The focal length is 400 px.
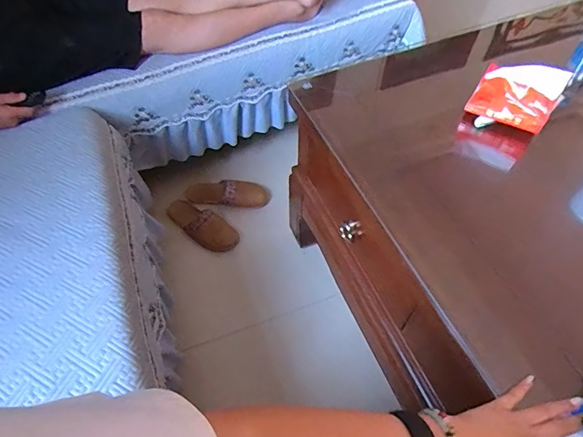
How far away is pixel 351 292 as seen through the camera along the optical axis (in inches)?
35.07

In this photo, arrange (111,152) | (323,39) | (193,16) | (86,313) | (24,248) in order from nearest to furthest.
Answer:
(86,313), (24,248), (111,152), (193,16), (323,39)

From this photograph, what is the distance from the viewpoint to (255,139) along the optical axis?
1338 mm

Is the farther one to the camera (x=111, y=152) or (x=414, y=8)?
(x=414, y=8)

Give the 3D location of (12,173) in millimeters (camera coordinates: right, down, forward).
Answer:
(-595, -96, 809)

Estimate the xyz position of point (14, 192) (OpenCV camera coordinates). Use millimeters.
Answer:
(-573, -54, 787)

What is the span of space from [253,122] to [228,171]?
0.21 m

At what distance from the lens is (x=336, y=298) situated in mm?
1108

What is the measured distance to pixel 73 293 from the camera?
0.66 metres

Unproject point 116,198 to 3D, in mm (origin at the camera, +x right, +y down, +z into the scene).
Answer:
(-372, -42, 826)

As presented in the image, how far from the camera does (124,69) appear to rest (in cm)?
99.5

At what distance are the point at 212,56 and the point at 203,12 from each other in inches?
4.37

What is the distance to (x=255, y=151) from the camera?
53.80 inches

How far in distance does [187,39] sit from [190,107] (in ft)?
0.58

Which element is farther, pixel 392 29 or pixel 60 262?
pixel 392 29

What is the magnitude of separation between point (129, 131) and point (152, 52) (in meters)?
0.23

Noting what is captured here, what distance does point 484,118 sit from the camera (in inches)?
28.18

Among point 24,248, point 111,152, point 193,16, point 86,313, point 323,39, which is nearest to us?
point 86,313

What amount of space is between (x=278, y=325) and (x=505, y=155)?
68.8 centimetres

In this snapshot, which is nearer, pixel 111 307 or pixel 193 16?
pixel 111 307

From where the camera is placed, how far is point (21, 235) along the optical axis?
73.0 centimetres

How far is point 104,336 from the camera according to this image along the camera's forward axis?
0.63 meters

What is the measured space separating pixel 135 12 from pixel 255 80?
35.5 cm
